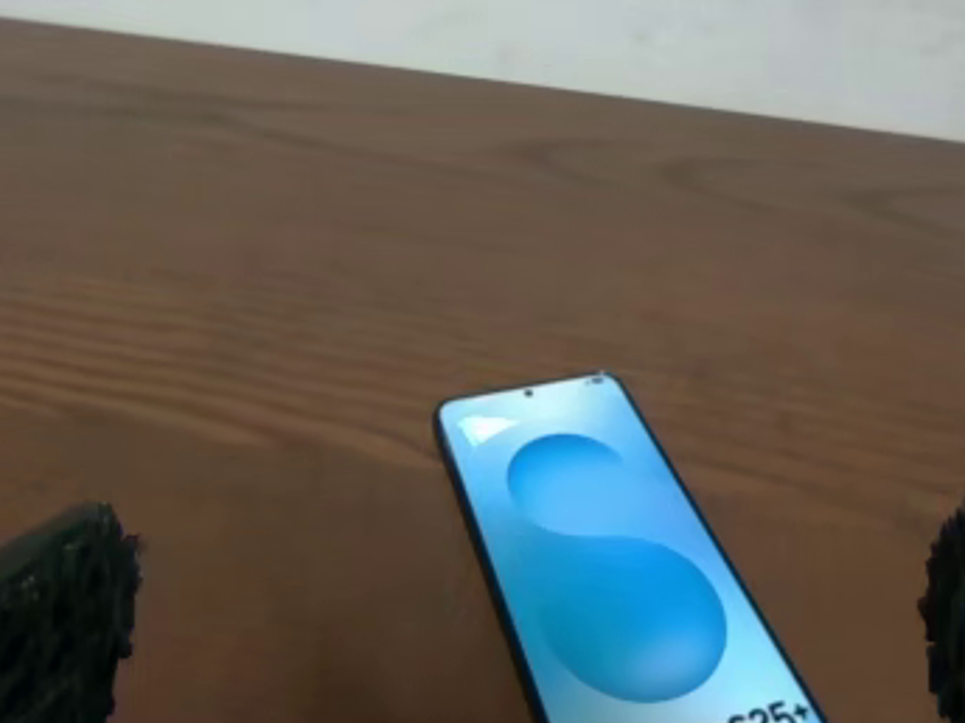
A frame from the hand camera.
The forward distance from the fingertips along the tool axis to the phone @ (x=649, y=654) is 11 cm.
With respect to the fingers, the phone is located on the right.
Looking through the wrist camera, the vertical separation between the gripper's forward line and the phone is 15 cm down.
